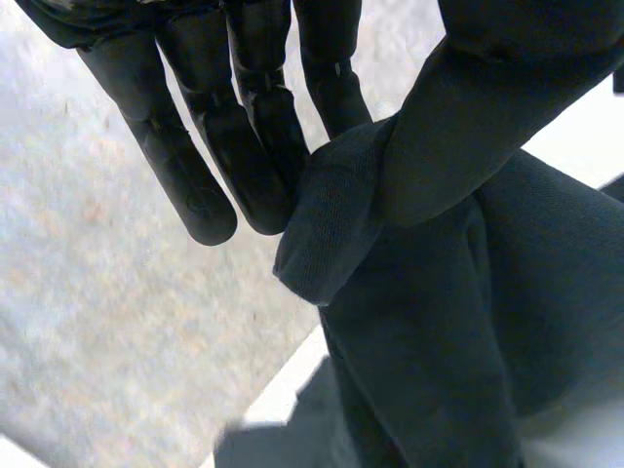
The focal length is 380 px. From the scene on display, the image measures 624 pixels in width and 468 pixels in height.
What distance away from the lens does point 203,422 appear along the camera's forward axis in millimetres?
632

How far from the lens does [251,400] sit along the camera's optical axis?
65.1cm

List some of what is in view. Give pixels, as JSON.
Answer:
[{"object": "shorts", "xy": [420, 331]}]

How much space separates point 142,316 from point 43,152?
11.48 inches

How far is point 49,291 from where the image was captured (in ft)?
1.881

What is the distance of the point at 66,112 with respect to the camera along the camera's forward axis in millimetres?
585

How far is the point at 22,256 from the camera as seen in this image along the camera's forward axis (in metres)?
0.565

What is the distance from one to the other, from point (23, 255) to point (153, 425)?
0.329m

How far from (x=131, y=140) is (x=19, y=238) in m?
0.219

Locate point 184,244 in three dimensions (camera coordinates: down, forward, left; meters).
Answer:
(0.012, 0.630, 0.211)

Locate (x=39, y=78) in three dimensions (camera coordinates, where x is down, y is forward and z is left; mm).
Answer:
(-241, 575, 415)

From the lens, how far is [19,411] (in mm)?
561

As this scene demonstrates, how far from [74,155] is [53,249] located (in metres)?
0.147

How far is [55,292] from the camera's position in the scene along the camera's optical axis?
1.889 feet

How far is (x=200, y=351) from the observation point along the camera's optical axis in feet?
2.076
